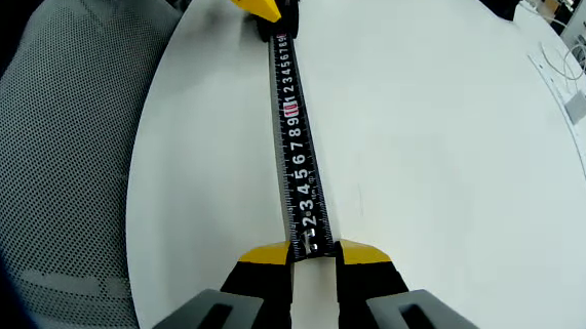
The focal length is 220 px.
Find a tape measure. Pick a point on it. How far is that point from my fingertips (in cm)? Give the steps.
Where the fingertips would meet: at (314, 239), depth: about 12.5 cm
Tape measure: at (301, 188), depth: about 13.1 cm
Ahead = object depth - fingertip depth = 13.1 - 12.5 = 0.6 cm
Right of the fingertips: about -0.8 cm
Down from the fingertips: about -3.2 cm
Distance = sqrt(ahead^2 + right^2 + down^2) = sqrt(0.6^2 + (-0.8)^2 + (-3.2)^2) = 3.4 cm
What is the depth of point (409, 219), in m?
0.126
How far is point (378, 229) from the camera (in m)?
0.125
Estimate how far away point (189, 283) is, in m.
0.110
